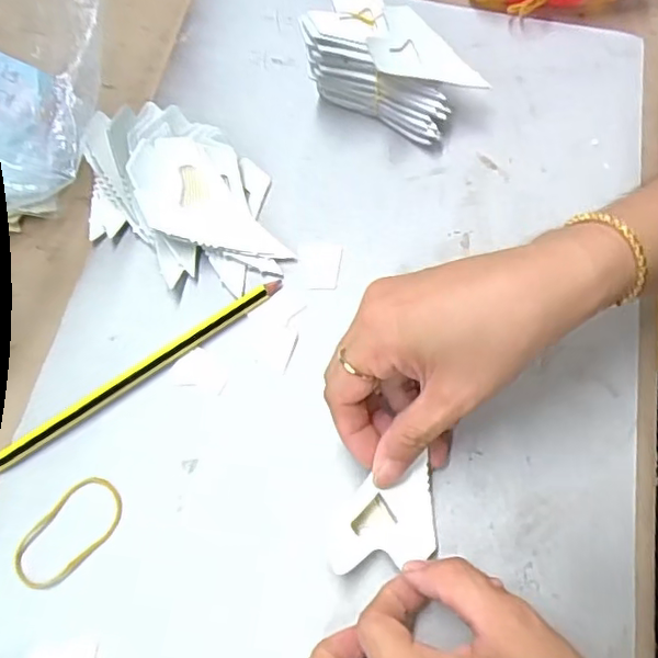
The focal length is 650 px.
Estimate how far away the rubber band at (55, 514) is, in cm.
29.7
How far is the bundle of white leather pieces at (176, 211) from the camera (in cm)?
35.7
